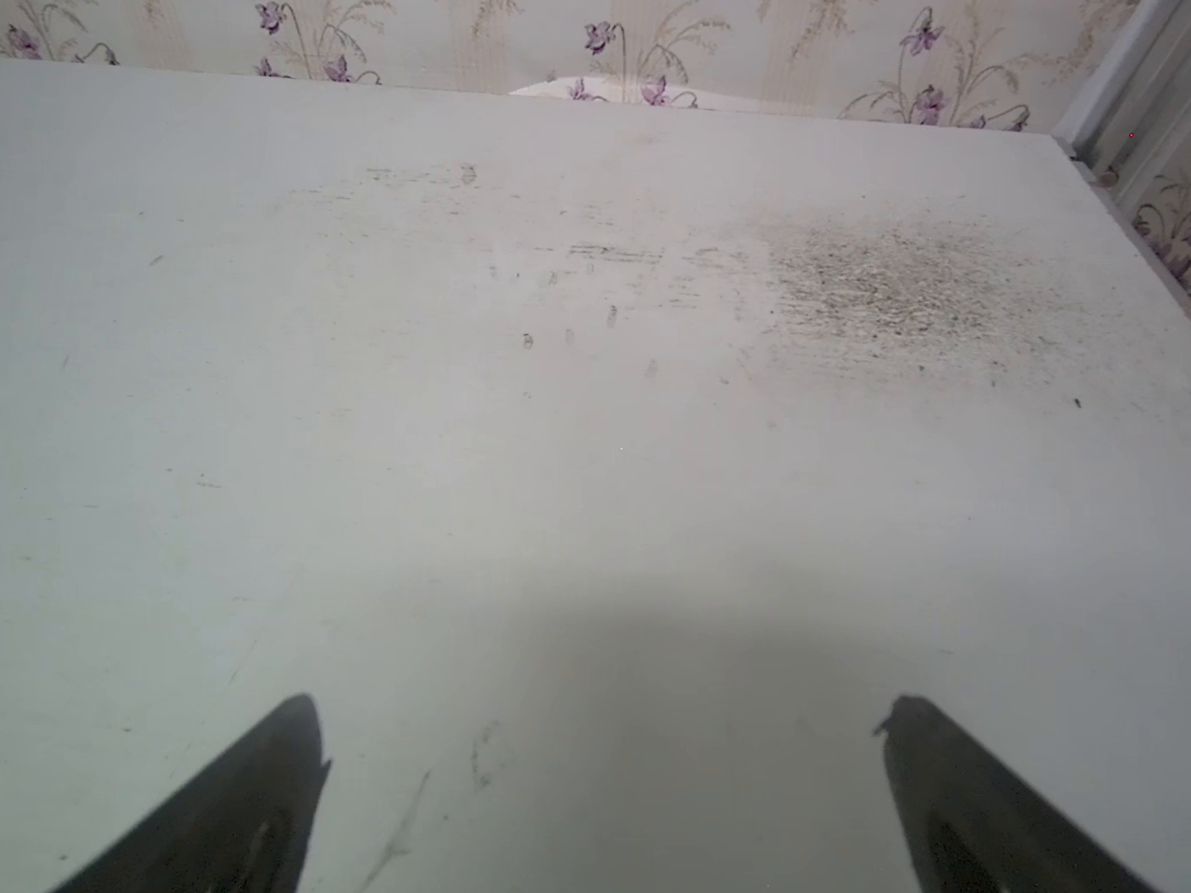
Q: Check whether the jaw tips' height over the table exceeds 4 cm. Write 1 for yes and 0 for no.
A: 1
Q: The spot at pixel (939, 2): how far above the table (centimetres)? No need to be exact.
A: Relative to the table, the height of the spot at pixel (939, 2) is 5 cm.
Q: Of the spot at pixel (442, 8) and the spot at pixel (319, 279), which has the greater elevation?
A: The one that's higher is the spot at pixel (442, 8).
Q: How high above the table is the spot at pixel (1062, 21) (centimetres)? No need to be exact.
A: The spot at pixel (1062, 21) is 5 cm above the table.
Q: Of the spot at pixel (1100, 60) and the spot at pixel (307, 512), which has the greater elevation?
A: Of the spot at pixel (1100, 60) and the spot at pixel (307, 512), the spot at pixel (1100, 60) is higher.
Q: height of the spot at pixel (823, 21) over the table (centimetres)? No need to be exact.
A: Measured up from the table, the spot at pixel (823, 21) is at 4 cm.
